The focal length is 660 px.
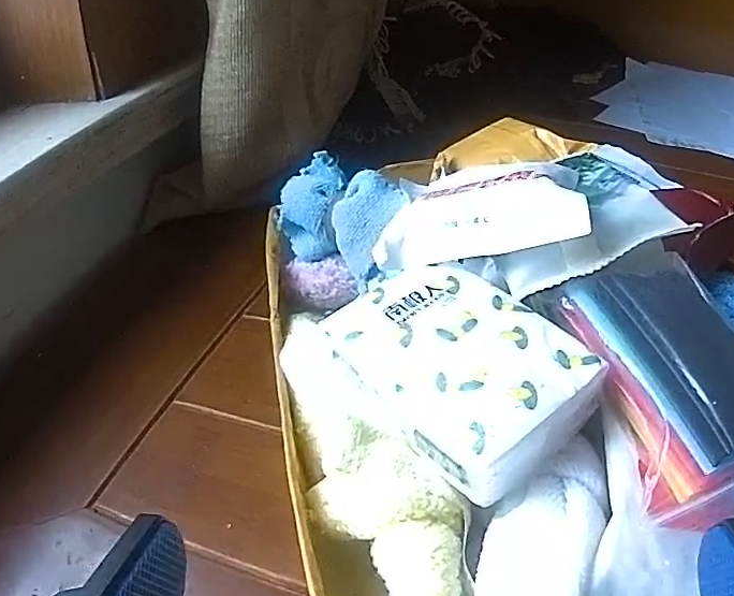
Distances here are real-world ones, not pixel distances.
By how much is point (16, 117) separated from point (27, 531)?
0.248 m

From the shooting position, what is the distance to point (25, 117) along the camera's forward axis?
0.348 m

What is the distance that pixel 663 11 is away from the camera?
61.9 centimetres

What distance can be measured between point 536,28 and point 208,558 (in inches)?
23.77

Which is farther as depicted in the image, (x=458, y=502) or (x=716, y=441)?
(x=458, y=502)

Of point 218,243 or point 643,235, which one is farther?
point 218,243

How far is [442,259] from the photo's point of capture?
0.209 meters

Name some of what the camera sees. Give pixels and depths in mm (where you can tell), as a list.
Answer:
- yellow towel (388,517): 164 mm
- gold tray (289,452)
- lemon-print tissue pack (474,377): 171 mm
- red packet (732,221): 207 mm
- zip bag (689,366): 158 mm
- dark fringed cloth (485,55): 531 mm

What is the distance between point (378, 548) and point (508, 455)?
42 millimetres

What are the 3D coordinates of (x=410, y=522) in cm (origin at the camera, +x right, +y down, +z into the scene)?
(1.0, 5.8, 16.2)

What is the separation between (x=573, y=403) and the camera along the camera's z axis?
0.162m

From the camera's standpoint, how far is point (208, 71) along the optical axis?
13.30 inches

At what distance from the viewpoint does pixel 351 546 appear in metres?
0.177

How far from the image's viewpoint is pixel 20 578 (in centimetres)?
21.0

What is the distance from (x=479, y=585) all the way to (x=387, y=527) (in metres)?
0.029

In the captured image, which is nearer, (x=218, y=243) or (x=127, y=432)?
(x=127, y=432)

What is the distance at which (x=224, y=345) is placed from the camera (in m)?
0.307

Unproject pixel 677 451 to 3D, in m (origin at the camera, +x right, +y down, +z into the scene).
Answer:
(0.074, 0.037, 0.143)
